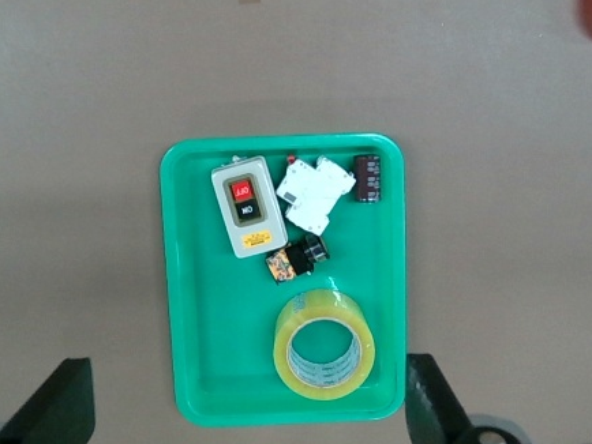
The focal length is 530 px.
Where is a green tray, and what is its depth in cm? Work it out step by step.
Pixel: (228, 303)
Edges: (280, 137), (292, 423)
Size in the image = sqrt((292 - 280)**2 + (423 - 137)**2) = 286 px
Real size ~ 33.0 cm
Depth = focal length * real size / size in the image = 530 * 33.0 / 286 = 61.2 cm
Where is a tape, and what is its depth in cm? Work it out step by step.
Pixel: (325, 382)
Edges: (324, 289), (324, 399)
Size in the image = 399 - 289 = 110 px
Real size ~ 12.0 cm
Depth = focal length * real size / size in the image = 530 * 12.0 / 110 = 57.8 cm
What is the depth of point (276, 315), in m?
0.620
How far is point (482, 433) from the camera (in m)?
0.107
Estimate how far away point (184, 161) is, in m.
0.581
